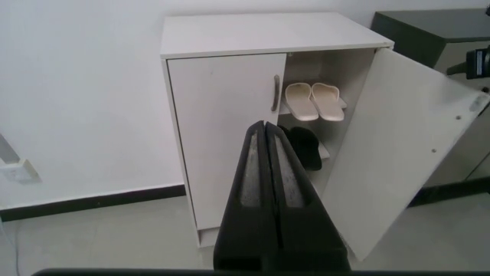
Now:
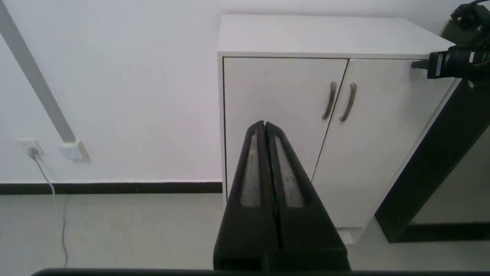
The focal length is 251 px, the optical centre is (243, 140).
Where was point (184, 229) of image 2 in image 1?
[153, 237]
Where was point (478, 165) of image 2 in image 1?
hidden
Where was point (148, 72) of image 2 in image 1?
[94, 80]
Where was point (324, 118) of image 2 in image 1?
[273, 110]
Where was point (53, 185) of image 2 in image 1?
[1, 213]
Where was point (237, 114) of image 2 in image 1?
[189, 114]
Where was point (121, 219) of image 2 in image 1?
[83, 237]
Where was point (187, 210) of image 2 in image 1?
[155, 217]
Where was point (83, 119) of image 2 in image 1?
[27, 136]
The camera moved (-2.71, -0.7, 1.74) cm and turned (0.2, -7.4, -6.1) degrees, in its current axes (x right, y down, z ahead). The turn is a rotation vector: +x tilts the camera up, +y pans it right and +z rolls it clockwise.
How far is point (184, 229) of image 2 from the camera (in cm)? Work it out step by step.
Match in image 1: (153, 237)
Lens distortion: small
With the camera's turn undone = (153, 237) rotated by (-0.2, 7.4, 6.1) degrees = (179, 226)
Shift in x = 179 - 184 = -5 px, too small to triangulate
Estimated depth ~ 98.1 cm
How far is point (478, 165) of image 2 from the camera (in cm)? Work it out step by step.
Match in image 1: hidden, so can't triangulate
Estimated depth ~ 69.2 cm
